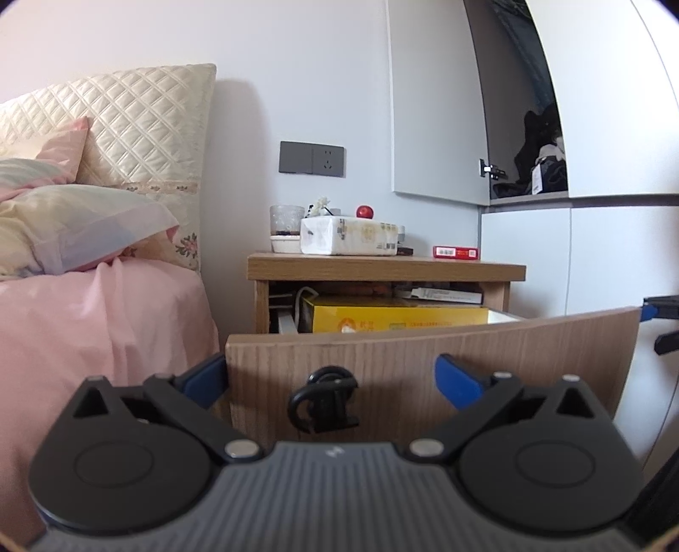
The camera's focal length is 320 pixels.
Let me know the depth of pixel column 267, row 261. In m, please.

The depth is 0.329 metres.

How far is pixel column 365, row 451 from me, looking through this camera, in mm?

It's about 61 millimetres away.

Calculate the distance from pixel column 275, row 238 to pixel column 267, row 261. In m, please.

Looks like 0.221 metres.

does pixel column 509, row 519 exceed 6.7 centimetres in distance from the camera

nope

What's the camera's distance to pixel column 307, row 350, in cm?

It's 12.8 centimetres away.

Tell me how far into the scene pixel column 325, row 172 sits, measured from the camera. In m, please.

0.785 metres from the camera.

